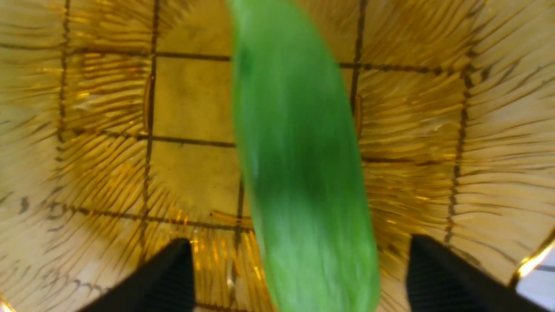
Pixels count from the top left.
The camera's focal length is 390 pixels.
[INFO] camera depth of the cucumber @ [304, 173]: 166 mm
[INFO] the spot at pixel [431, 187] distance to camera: 171 mm
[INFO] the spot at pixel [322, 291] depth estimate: 172 mm
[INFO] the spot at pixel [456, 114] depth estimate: 167 mm
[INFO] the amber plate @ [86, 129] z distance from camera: 191 mm
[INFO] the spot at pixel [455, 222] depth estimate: 171 mm
